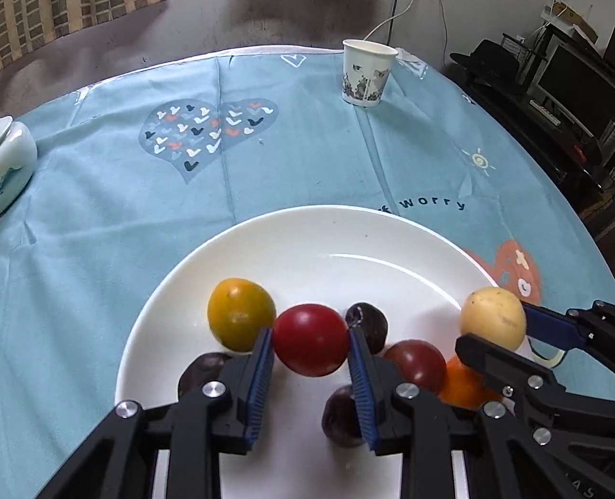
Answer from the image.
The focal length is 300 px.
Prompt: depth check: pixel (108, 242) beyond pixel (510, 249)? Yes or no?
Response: no

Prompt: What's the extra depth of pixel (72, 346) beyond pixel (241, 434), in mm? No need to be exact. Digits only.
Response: 89

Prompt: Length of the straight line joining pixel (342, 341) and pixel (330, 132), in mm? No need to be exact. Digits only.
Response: 258

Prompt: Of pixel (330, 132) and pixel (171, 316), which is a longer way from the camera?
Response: pixel (330, 132)

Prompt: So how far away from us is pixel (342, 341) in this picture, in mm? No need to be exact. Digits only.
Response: 111

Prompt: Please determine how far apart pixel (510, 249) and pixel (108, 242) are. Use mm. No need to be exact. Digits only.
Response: 367

